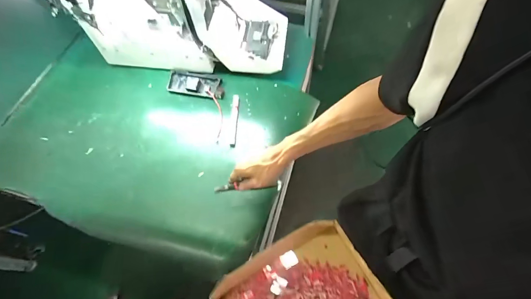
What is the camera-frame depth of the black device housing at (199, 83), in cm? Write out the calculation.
Edge pixels: (167, 83), (224, 90)
Actual size across the view ≈ 16.5 cm
Size in pixels = sqrt((224 - 167)^2 + (90 - 83)^2) = 57 px
Focal length ≈ 300 px
Distance = focal length * actual size / size in pixels = 300 * 16.5 / 57 = 86.8 cm
